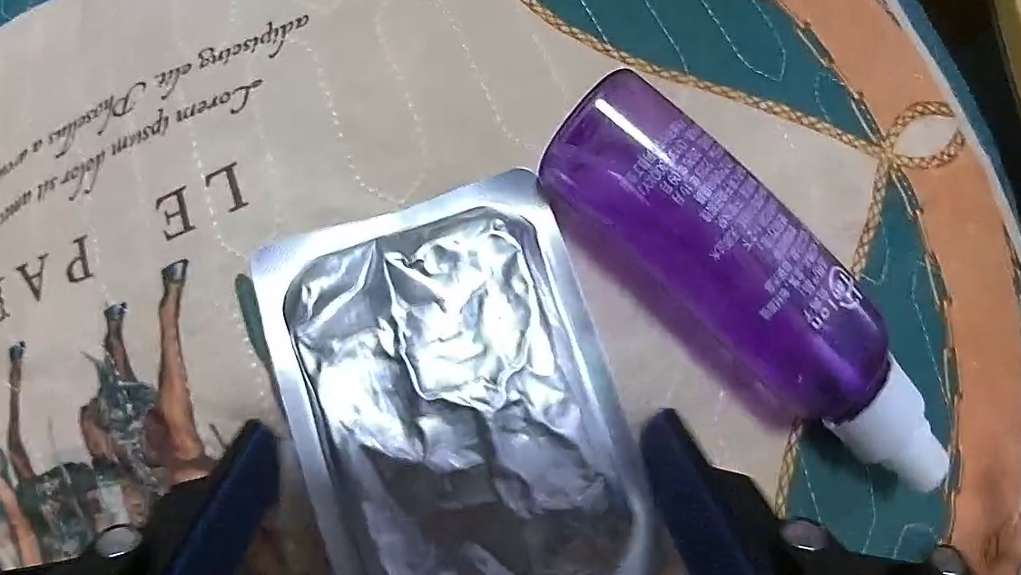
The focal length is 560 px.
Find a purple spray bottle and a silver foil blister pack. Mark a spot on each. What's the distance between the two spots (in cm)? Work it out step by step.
Purple spray bottle: pixel (652, 185), depth ~ 10.1 cm
Silver foil blister pack: pixel (465, 448), depth ~ 11.3 cm
Gap across the image ~ 6.4 cm
Depth gap = 11.3 - 10.1 = 1.2 cm
Total distance = sqrt(gap across the image**2 + depth gap**2) = sqrt(6.4**2 + 1.2**2) = 6.5 cm
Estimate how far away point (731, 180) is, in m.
0.10
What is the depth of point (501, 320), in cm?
12.0
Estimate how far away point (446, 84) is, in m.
0.14
